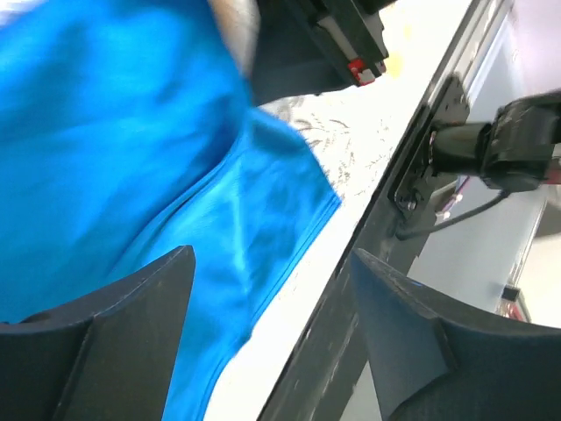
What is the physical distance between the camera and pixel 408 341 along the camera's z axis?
0.274 feet

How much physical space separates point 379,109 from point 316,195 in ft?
0.418

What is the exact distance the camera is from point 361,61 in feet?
0.606

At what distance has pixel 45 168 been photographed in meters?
0.184

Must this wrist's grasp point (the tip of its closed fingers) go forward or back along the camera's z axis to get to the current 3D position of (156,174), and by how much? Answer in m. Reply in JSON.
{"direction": "forward", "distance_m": 0.072}

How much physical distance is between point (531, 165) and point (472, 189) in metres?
0.228

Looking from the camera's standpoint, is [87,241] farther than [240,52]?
No

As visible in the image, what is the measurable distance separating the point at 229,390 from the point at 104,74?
0.825 feet

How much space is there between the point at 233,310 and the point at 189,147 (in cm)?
13.1

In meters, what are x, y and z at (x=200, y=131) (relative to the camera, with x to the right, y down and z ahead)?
(-0.050, -0.057, 0.236)

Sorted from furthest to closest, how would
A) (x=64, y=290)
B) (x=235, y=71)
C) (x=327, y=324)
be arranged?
1. (x=327, y=324)
2. (x=235, y=71)
3. (x=64, y=290)

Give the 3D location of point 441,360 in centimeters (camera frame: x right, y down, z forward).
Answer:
(3.3, 2.9, 6.7)

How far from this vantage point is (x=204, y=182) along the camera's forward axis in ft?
0.799

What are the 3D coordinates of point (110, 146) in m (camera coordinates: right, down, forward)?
(-0.096, -0.040, 0.203)

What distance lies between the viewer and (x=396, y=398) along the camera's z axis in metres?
0.092

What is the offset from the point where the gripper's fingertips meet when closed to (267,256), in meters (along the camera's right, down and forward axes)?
(-0.003, 0.018, 0.138)

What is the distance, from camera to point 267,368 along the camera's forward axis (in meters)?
0.309

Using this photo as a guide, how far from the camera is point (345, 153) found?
33.6 cm

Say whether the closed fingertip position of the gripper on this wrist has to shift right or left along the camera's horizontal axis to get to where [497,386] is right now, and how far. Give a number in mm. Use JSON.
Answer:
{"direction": "right", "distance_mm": 38}

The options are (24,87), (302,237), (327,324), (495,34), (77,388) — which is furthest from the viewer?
(495,34)

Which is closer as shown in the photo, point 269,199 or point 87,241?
point 87,241

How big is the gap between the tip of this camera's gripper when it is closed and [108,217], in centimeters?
11.5

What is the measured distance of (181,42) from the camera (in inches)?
8.56

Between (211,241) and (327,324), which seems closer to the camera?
(211,241)

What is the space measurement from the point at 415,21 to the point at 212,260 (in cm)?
34.7

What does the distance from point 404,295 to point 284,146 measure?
8.24 inches

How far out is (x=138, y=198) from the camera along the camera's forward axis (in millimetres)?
217
